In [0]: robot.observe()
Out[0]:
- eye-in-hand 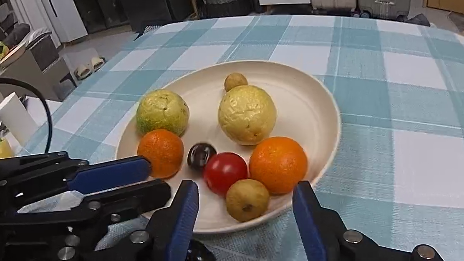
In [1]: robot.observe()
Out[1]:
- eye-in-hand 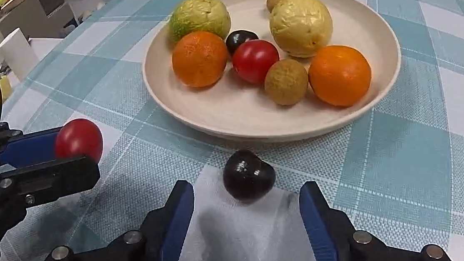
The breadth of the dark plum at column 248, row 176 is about 25 mm.
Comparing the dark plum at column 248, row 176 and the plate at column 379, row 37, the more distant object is the plate.
